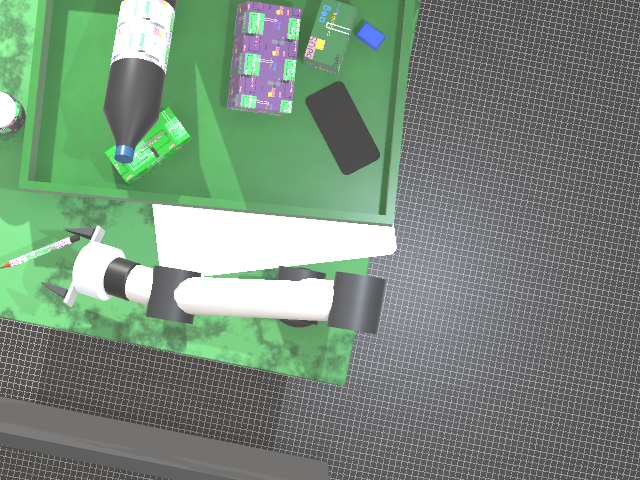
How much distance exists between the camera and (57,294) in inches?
123.57

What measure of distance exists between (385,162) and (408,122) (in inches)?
30.32

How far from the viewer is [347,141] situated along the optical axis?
313.8cm

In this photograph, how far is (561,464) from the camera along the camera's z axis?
386.9 centimetres

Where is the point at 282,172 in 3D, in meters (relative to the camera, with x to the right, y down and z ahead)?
(-0.061, -0.110, 3.144)

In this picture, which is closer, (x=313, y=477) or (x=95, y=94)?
(x=95, y=94)

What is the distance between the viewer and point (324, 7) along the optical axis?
10.105 feet

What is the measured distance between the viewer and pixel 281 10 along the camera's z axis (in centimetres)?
309.1

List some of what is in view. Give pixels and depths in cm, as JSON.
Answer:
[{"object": "box", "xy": [264, 58], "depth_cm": 308.0}]

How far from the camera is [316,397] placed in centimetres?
387.6

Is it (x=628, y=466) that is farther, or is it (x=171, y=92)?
(x=628, y=466)

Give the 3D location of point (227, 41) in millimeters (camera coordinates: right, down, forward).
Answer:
(-151, -325, 3155)

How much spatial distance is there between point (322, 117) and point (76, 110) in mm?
402

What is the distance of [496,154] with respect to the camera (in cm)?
390.0

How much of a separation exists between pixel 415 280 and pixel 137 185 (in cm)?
90.7

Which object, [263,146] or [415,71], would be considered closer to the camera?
[263,146]

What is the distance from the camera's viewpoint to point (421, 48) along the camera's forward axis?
153.96 inches

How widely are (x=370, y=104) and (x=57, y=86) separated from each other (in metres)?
0.512
